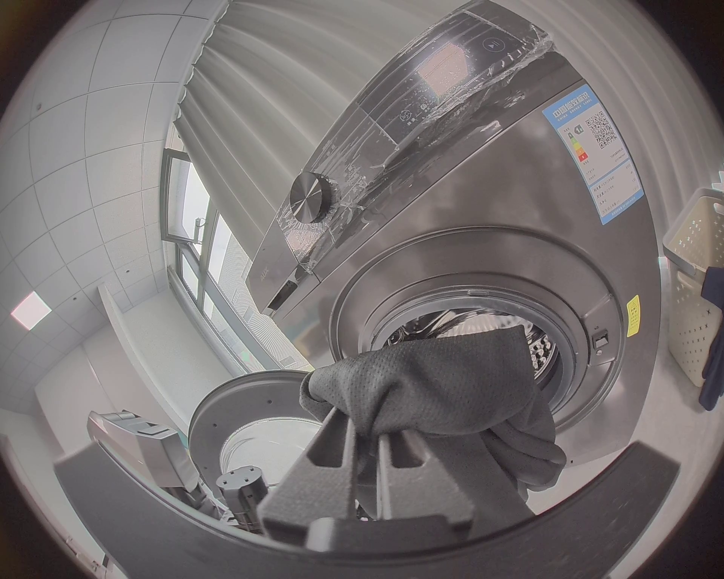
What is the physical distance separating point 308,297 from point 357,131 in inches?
9.12

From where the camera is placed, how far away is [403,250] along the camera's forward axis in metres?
0.21

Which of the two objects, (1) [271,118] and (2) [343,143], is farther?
(1) [271,118]

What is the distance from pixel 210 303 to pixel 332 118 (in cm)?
303.3

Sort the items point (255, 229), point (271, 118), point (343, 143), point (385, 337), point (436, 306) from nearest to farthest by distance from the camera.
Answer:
point (343, 143) → point (436, 306) → point (385, 337) → point (271, 118) → point (255, 229)

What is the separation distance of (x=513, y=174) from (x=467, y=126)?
0.05m

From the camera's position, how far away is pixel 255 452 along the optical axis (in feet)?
0.87

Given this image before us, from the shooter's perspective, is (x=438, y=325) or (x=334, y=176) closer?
(x=334, y=176)

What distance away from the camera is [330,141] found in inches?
6.92

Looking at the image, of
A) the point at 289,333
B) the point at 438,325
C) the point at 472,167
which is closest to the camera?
the point at 472,167

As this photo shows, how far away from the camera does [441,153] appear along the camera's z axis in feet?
0.45

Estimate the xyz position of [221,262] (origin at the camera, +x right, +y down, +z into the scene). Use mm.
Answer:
(-1616, -306, 1947)

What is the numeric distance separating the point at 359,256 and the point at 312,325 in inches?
6.79

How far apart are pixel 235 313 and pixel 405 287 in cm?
274.6

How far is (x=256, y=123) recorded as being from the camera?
71.2 centimetres

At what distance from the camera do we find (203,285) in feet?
7.44

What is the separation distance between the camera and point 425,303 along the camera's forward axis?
8.60 inches

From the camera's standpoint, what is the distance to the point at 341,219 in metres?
0.20

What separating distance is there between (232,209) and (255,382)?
46.08 inches

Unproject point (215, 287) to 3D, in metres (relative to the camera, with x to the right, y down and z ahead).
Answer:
(-1.992, -0.028, 2.266)

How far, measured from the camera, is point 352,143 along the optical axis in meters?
0.16

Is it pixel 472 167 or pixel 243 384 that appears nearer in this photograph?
pixel 472 167

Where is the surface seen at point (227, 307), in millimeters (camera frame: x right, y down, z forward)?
(-1797, 250, 2299)
